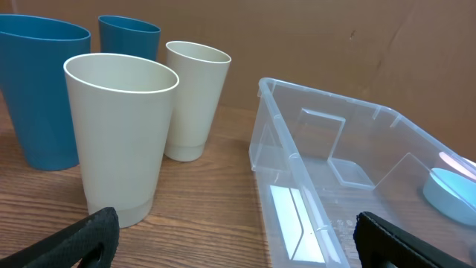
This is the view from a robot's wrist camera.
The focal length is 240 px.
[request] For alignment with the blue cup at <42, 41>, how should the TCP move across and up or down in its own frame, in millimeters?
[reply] left 182 mm and up 53 mm
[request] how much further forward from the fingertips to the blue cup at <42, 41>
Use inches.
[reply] 6.5 in
